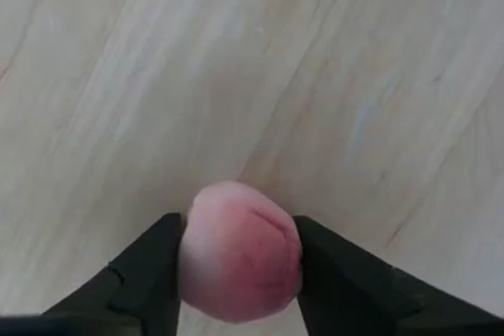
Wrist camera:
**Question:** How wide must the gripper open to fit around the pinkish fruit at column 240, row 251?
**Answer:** 0.027 meters

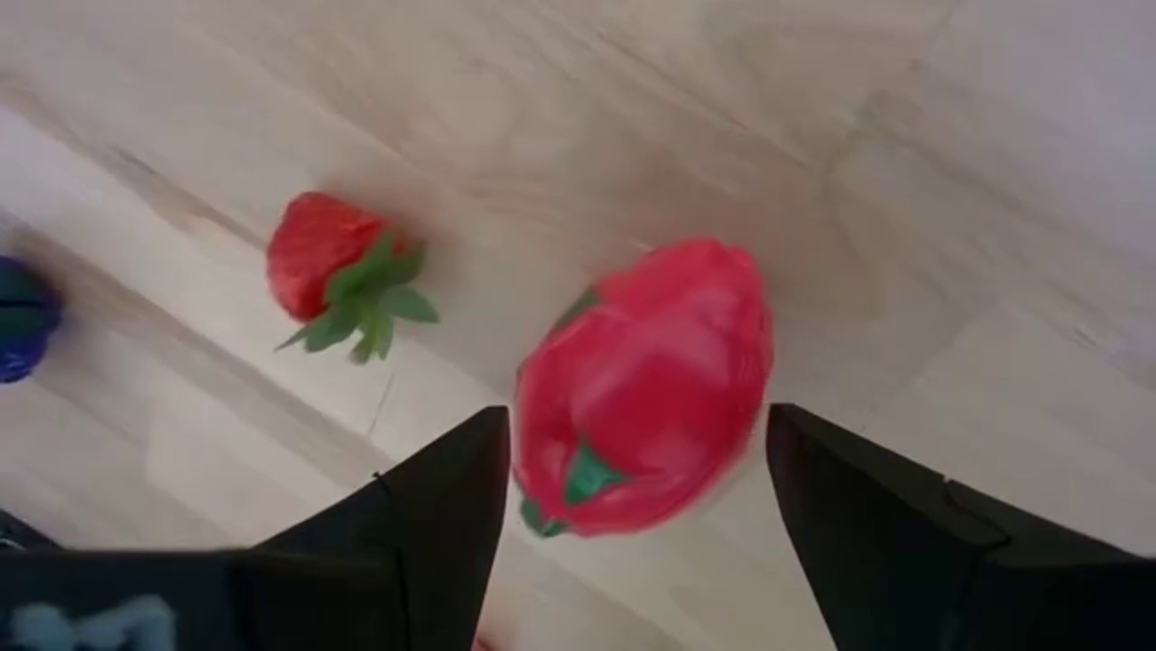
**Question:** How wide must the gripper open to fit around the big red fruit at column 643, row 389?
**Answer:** 0.047 meters

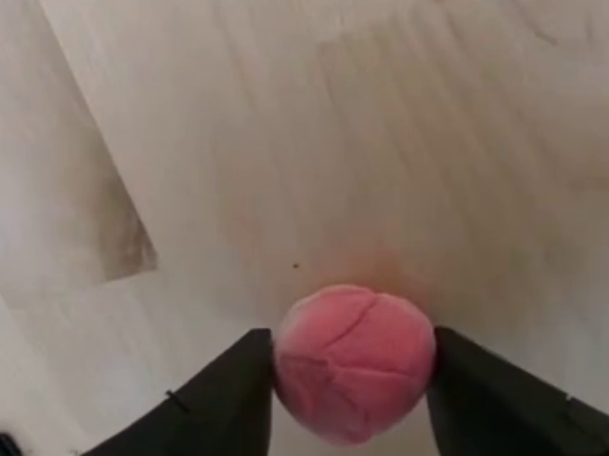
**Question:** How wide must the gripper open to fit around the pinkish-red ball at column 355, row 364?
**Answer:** 0.027 meters

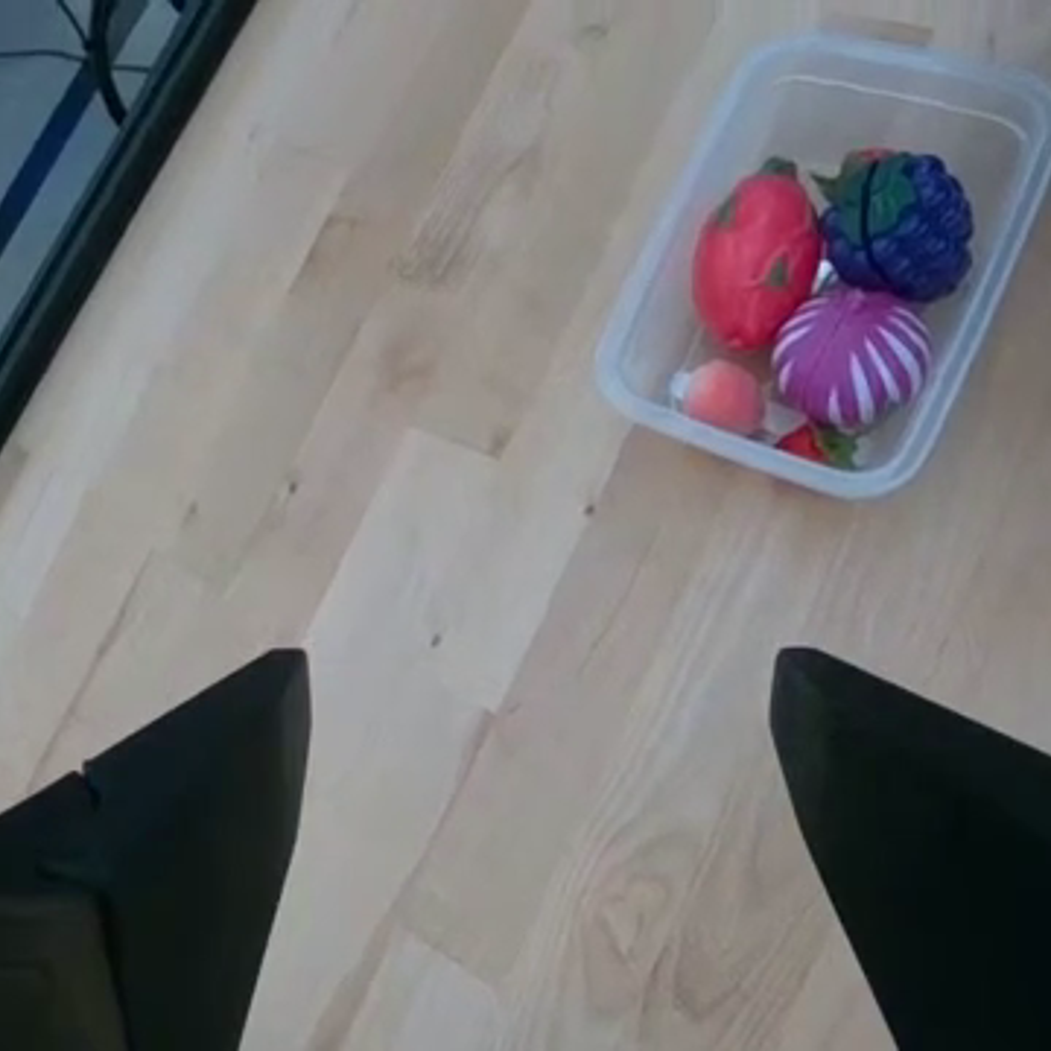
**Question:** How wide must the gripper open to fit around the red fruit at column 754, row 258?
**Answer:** 0.045 meters

